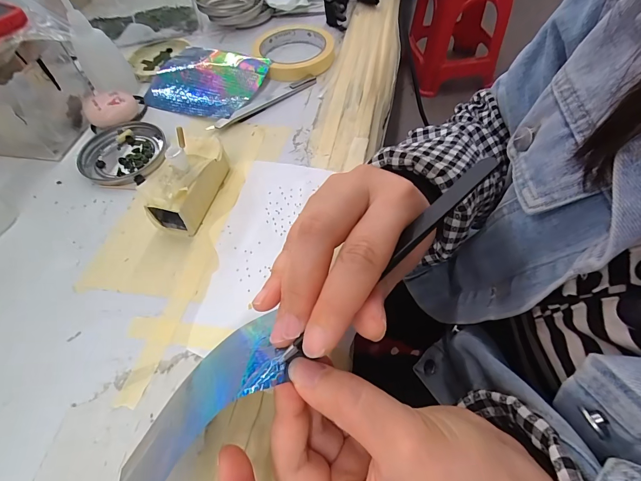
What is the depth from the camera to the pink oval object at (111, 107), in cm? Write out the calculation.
Opposite edges: (82, 111), (139, 105)
True span parallel to the image plane: about 6.0 cm
Apparent span = sqrt((139 - 82)^2 + (111 - 105)^2) = 57 px
Focal length: about 320 px
Depth = focal length * true span / apparent span = 320 * 6.0 / 57 = 33.7 cm
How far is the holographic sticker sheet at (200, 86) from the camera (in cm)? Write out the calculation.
Opposite edges: (156, 74), (257, 92)
True span parallel to the image plane: about 11.8 cm
Apparent span = sqrt((257 - 156)^2 + (92 - 74)^2) = 103 px
Depth = focal length * true span / apparent span = 320 * 11.8 / 103 = 36.7 cm
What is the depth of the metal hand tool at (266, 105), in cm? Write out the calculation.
Opposite edges: (212, 129), (316, 77)
True span parallel to the image plane: about 12.4 cm
Apparent span = sqrt((316 - 212)^2 + (129 - 77)^2) = 116 px
Depth = focal length * true span / apparent span = 320 * 12.4 / 116 = 34.2 cm
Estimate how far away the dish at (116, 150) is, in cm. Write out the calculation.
Opposite edges: (77, 169), (166, 141)
True span parallel to the image plane: about 8.9 cm
Apparent span = sqrt((166 - 77)^2 + (169 - 141)^2) = 93 px
Depth = focal length * true span / apparent span = 320 * 8.9 / 93 = 30.6 cm
